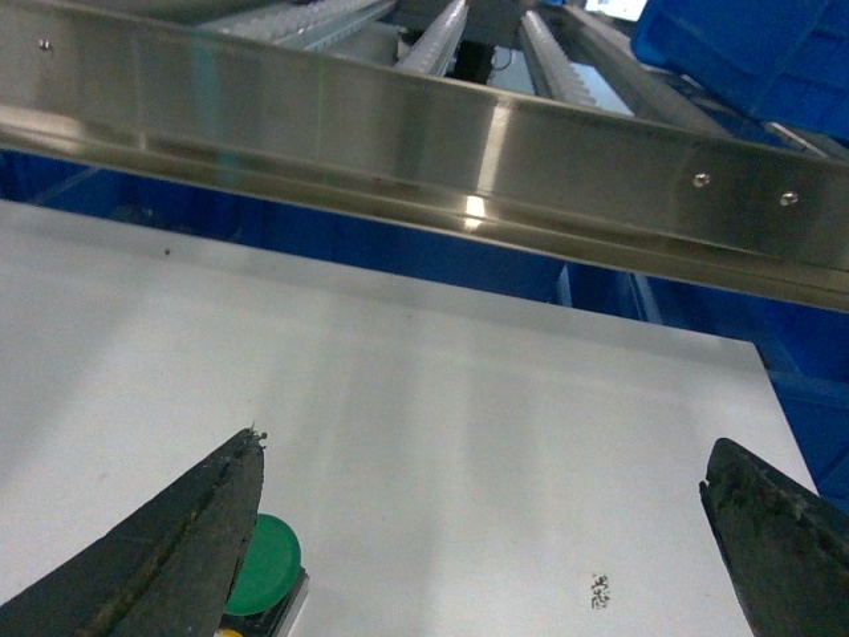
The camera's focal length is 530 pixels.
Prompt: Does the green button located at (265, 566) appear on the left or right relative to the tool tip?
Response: From what I can see, left.

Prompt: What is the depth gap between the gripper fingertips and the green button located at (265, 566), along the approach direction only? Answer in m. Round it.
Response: I'd say 0.05 m.

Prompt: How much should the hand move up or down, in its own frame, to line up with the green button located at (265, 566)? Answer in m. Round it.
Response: Shift 0.11 m down to line up.

